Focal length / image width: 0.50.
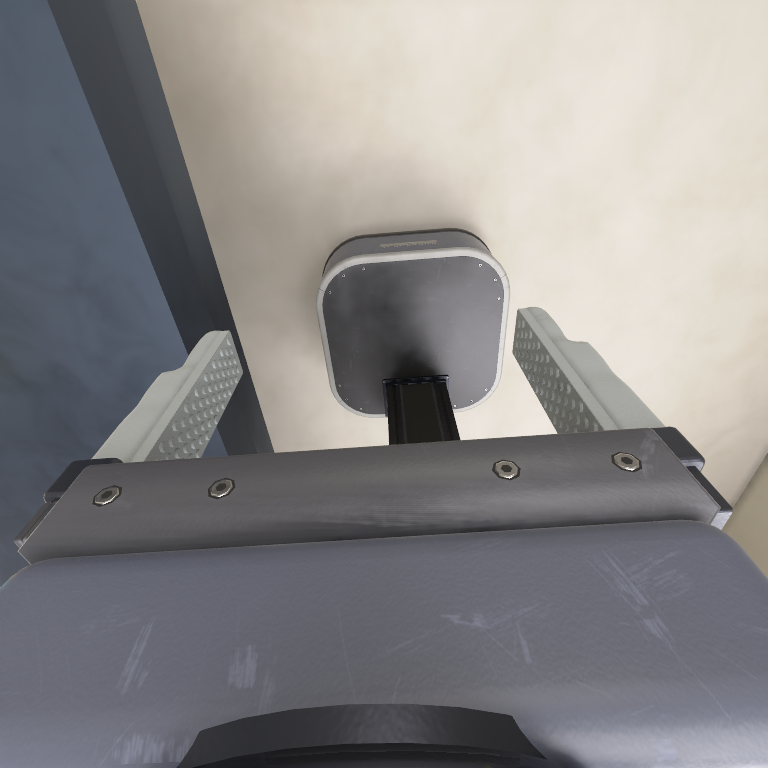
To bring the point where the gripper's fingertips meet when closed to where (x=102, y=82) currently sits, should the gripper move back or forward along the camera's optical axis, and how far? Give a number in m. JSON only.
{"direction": "forward", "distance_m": 0.123}

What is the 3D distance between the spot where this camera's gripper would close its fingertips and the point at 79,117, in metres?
0.282

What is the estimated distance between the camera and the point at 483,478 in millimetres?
70

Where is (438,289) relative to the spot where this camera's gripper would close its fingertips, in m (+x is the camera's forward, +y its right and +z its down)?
(0.812, 0.134, -0.209)

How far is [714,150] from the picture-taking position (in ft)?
3.422

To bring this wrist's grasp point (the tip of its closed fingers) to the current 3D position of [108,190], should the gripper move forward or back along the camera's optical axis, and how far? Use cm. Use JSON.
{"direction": "forward", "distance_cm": 13.7}

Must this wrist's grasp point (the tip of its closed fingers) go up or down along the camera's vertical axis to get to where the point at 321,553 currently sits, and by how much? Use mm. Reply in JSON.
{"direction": "down", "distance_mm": 42}

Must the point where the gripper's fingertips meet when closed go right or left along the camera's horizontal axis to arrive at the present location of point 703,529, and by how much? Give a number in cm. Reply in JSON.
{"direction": "right", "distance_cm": 5.0}

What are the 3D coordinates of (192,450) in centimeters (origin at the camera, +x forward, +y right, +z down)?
(12.3, -5.8, 2.0)

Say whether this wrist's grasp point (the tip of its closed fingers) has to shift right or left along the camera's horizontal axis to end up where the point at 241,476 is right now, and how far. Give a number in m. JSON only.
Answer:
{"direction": "left", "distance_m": 0.022}

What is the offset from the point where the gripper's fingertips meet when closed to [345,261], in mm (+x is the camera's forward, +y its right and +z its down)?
(772, -85, -265)

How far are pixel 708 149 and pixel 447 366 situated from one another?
2.831ft

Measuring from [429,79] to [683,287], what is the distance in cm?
96.3

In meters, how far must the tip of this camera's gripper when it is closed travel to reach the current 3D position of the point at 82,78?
0.286

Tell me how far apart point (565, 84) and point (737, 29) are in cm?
37.6

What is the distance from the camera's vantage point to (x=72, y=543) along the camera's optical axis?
6.5 cm

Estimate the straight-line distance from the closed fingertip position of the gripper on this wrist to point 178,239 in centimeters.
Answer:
30.6

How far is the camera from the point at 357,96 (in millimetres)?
964

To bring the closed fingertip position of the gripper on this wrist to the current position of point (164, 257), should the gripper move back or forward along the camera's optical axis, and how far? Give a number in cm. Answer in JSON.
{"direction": "forward", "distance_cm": 18.7}

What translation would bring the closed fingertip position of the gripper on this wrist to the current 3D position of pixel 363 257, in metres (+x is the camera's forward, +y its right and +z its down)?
(0.768, -0.043, -0.272)
